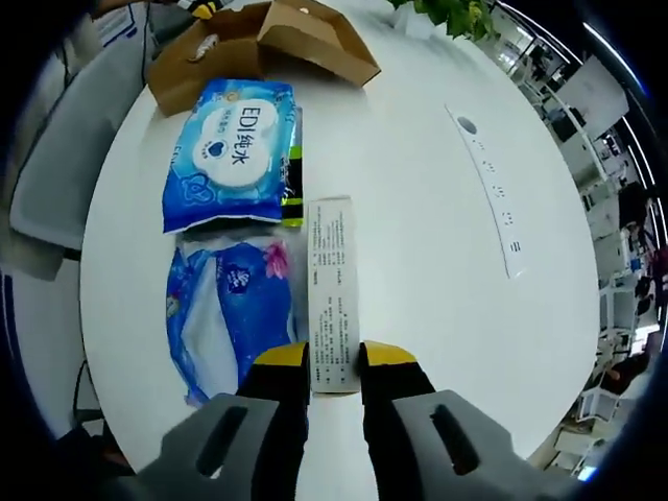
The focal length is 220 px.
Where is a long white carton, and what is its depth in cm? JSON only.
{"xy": [333, 292], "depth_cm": 11.7}
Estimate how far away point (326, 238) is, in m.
0.125
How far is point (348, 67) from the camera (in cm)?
20.7
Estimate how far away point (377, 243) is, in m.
0.200
